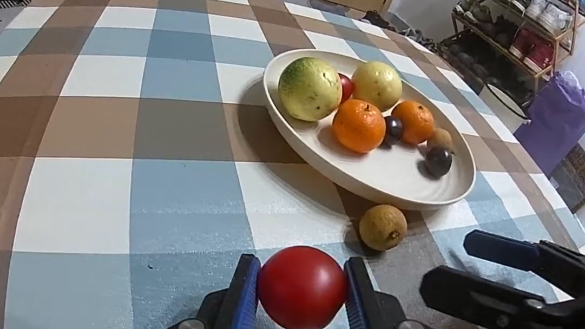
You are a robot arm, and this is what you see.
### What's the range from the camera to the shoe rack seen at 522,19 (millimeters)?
1281

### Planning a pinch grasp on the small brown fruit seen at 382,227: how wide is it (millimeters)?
29

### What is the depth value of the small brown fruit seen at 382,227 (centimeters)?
18.3

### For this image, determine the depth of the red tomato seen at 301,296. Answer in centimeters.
10.6

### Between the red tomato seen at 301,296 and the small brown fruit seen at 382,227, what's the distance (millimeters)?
91

